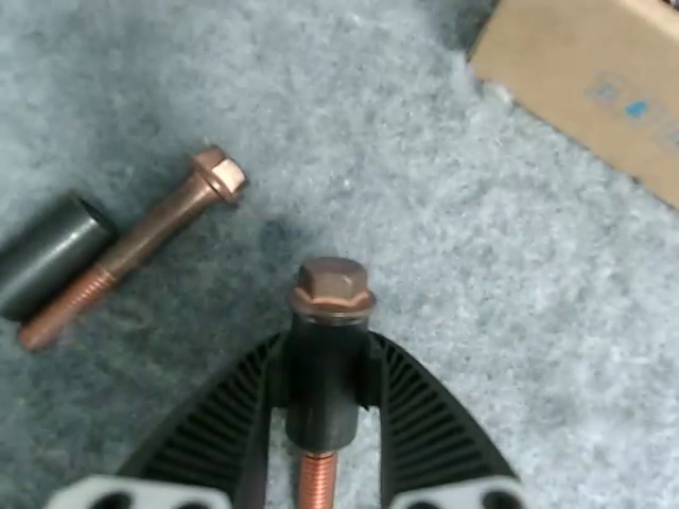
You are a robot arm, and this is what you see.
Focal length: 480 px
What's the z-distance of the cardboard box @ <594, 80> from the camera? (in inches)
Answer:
4.9
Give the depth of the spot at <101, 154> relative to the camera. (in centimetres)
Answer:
13.8
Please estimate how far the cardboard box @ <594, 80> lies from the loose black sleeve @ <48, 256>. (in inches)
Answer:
5.8
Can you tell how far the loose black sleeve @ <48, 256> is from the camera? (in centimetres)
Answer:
12.0
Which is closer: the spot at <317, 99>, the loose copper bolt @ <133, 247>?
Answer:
loose copper bolt @ <133, 247>
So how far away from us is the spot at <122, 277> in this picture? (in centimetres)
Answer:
12.7
